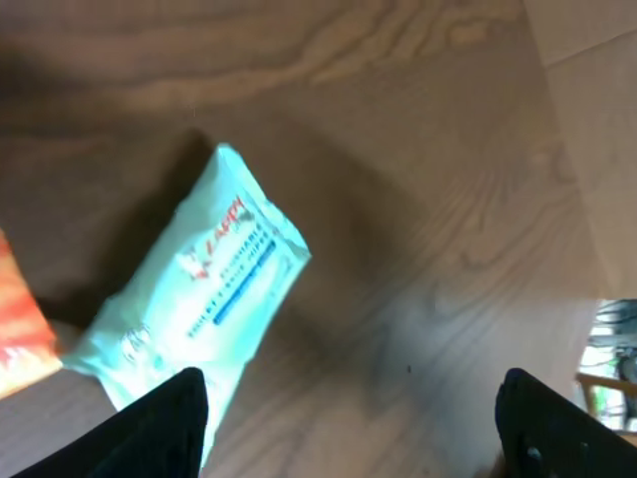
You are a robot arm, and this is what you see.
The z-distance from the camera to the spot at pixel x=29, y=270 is 6.9 inches.
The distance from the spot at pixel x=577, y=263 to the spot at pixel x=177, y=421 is 26.9 inches.
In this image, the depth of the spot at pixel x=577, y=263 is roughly 24.6 inches.
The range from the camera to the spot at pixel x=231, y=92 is 9.7 inches.
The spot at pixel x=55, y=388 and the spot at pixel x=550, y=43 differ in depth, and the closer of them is the spot at pixel x=55, y=388.
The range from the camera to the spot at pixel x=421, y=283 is 13.6 inches.
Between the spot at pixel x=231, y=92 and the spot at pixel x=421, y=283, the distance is 8.0 inches.
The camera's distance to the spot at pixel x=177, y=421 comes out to 3.4 inches.
